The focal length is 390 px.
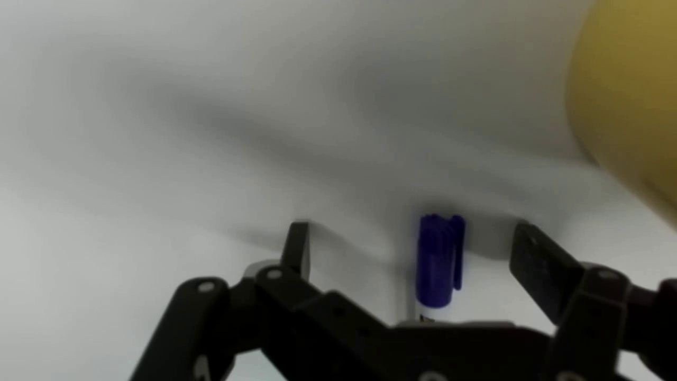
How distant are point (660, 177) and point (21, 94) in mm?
196

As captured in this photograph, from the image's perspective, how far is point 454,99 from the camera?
0.134 metres

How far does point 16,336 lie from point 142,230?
11.3 cm

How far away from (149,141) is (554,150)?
0.151 m

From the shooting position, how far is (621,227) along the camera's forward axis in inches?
6.20

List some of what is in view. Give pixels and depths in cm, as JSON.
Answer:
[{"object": "blue cap", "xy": [435, 260], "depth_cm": 15.4}]

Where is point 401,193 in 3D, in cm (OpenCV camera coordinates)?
(2.4, 0.0, 15.4)

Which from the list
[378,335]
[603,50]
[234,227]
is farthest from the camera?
[234,227]

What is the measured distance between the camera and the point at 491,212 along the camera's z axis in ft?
0.514

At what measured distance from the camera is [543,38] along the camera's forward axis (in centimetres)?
12.4

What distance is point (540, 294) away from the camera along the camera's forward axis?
139mm

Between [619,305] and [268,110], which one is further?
[268,110]

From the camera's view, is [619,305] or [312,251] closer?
[619,305]

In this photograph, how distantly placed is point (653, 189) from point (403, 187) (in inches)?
3.07

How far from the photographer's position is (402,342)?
0.261ft

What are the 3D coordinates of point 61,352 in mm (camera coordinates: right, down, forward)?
(-153, 88, 213)

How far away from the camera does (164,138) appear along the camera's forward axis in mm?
146

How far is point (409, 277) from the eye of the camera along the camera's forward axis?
0.175m
